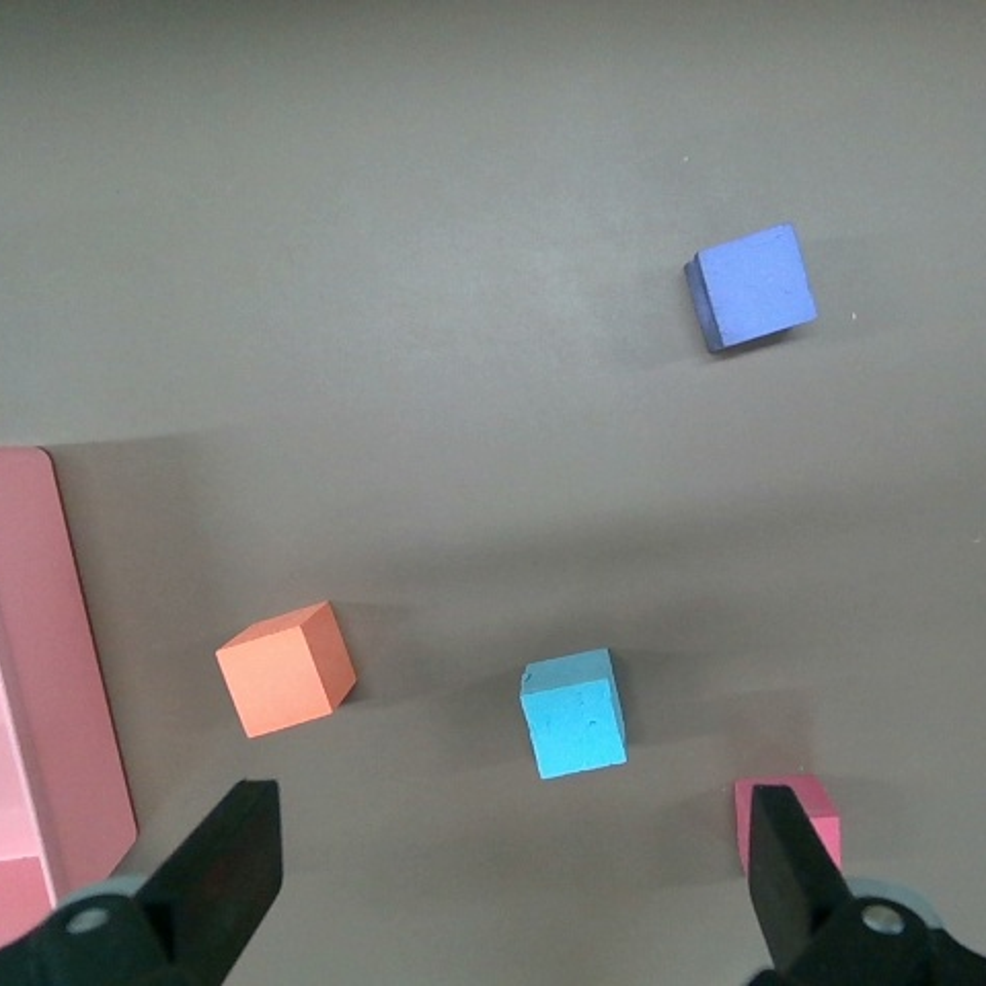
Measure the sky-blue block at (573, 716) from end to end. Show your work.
Physical size ≈ 7.7 cm
Edge pixels: (561, 657), (585, 769)
Size in the image = √((585 - 561)² + (769 - 657)²) = 115 px
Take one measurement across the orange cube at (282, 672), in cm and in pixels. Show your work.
Physical size ≈ 7.9 cm
Edge pixels: (231, 691), (347, 649)
Size in the image = √((347 - 231)² + (691 - 649)²) = 123 px
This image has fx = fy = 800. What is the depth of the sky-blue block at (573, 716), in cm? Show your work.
Distance = focal length · physical size / size in the image = 800 · 7.7 / 115 = 53.6 cm
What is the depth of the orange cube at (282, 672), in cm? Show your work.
Distance = focal length · physical size / size in the image = 800 · 7.9 / 123 = 51.4 cm
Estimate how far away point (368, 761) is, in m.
0.58
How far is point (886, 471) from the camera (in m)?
0.55
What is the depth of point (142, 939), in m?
0.10
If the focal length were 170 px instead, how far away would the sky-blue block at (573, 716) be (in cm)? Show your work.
Distance = focal length · physical size / size in the image = 170 · 7.7 / 115 = 11.4 cm
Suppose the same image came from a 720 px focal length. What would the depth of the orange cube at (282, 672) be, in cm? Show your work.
Distance = focal length · physical size / size in the image = 720 · 7.9 / 123 = 46.2 cm
